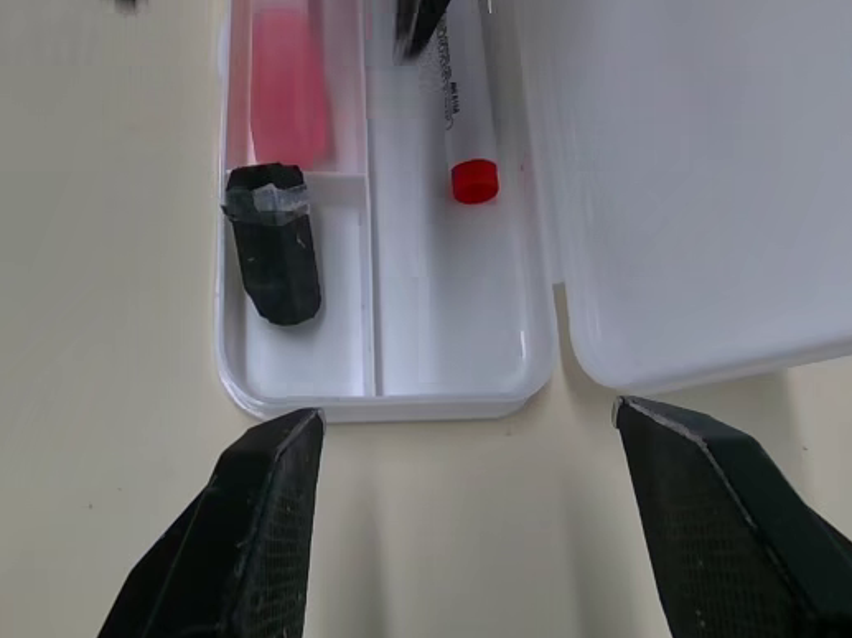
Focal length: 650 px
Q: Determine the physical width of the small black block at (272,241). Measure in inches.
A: I'd estimate 0.7 inches.
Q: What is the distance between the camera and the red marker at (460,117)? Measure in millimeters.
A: Its depth is about 186 millimeters.
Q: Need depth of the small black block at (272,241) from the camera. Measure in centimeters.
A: I'd estimate 15.6 centimeters.
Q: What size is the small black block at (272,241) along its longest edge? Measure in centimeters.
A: Roughly 3.9 centimeters at its longest.
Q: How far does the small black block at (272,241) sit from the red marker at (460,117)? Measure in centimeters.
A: 6.9 centimeters
